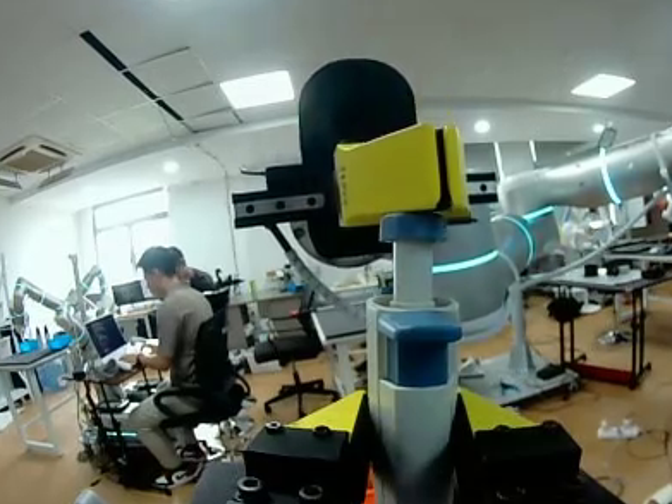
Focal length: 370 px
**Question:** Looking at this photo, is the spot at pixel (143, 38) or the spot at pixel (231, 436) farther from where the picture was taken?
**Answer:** The spot at pixel (231, 436)

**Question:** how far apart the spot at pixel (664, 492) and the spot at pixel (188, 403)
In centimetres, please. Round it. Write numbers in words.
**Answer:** Two hundred eighteen centimetres

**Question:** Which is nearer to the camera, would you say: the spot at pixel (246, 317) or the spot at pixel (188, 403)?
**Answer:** The spot at pixel (188, 403)

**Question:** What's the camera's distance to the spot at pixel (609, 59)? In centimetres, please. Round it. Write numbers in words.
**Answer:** Two hundred forty-one centimetres

